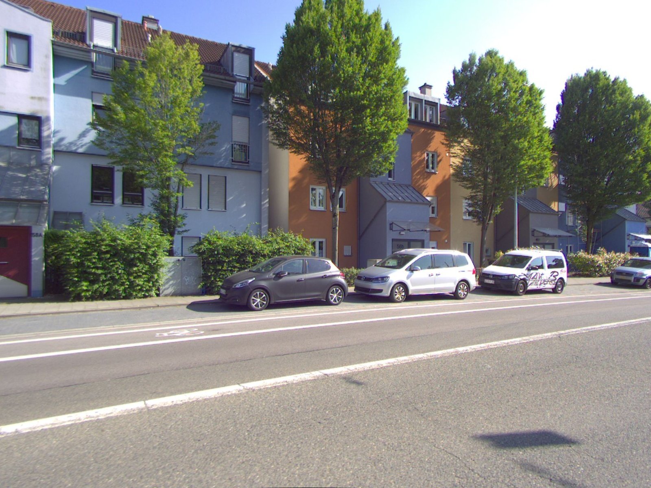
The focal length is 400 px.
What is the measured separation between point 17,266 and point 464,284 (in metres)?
15.1

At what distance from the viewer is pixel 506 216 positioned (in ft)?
89.1

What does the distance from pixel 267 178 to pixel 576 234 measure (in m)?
25.8

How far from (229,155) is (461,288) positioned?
36.9ft

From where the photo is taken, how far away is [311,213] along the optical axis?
21.2 m

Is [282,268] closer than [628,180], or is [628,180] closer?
[282,268]

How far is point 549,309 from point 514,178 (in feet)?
43.7

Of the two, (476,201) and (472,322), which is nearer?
(472,322)

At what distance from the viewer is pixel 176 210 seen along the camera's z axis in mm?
17076

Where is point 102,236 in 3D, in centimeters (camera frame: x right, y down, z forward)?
(-673, -23, 1182)

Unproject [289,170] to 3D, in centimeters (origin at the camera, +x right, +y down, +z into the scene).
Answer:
(-189, -365, 2061)

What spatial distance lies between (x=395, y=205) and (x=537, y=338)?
14400mm

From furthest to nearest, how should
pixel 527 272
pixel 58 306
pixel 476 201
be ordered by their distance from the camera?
pixel 476 201 > pixel 527 272 > pixel 58 306

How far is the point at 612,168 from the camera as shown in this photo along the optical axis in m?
29.3

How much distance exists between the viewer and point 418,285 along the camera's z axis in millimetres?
13843

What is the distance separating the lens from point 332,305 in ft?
39.2

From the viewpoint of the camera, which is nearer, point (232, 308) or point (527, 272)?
point (232, 308)

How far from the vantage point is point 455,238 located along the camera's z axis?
2639cm

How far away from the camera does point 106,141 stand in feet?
42.1

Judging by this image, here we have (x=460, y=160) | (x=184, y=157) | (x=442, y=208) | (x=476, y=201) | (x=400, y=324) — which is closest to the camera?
(x=400, y=324)

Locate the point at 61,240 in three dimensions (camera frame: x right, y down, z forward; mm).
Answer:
(-8670, -128, 12800)

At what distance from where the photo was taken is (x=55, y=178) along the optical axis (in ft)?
48.9

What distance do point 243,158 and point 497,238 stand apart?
18412mm
